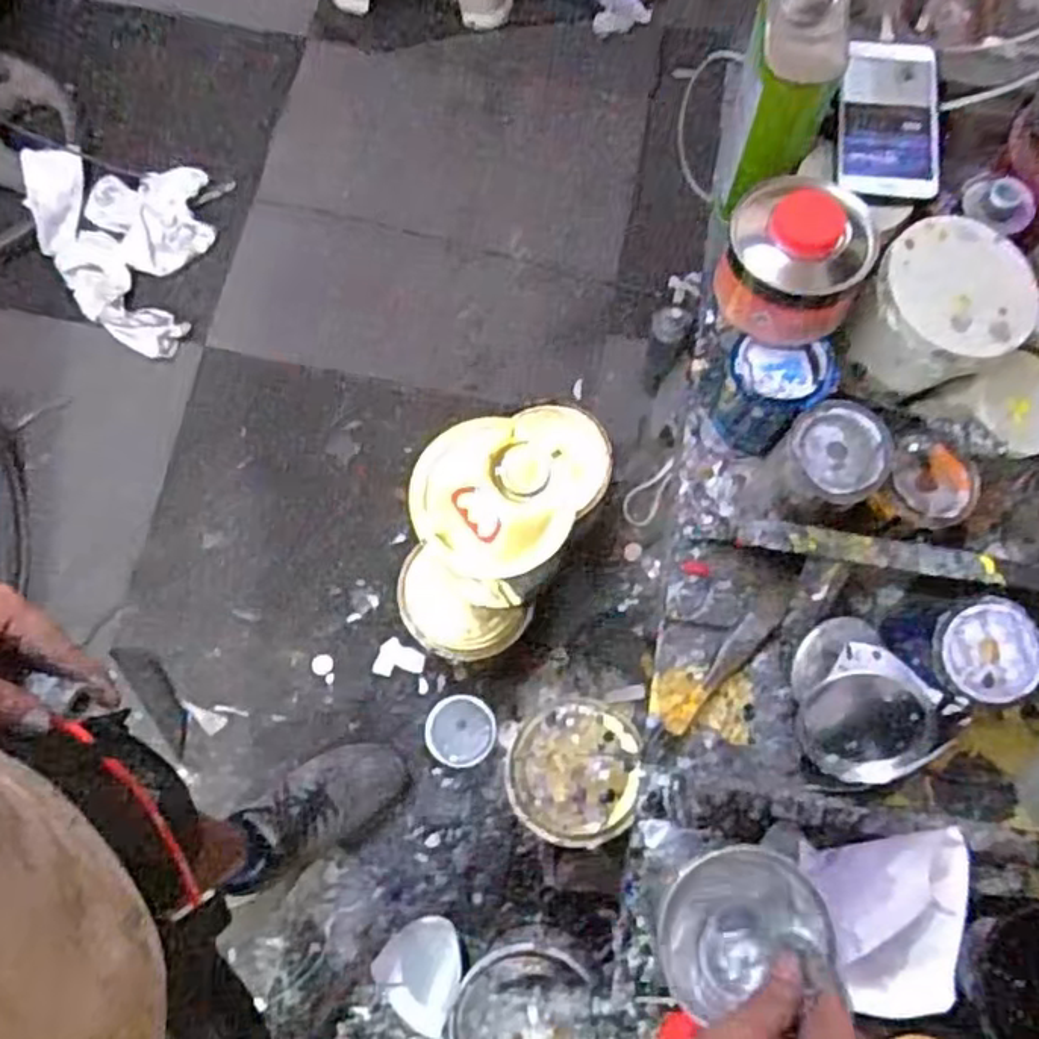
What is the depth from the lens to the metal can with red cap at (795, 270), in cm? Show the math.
Edges: (795, 175), (795, 346)
Actual size parallel to the image plane: about 12.1 cm
Size in the image = 346 - 175 = 171 px
Focal length: about 880 px
Distance = focal length * actual size / size in the image = 880 * 12.1 / 171 = 62.3 cm
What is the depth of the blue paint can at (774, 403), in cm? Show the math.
Edges: (717, 391), (835, 391)
Actual size parallel to the image plane: about 9.1 cm
Size in the image = 835 - 717 = 118 px
Distance = focal length * actual size / size in the image = 880 * 9.1 / 118 = 67.9 cm
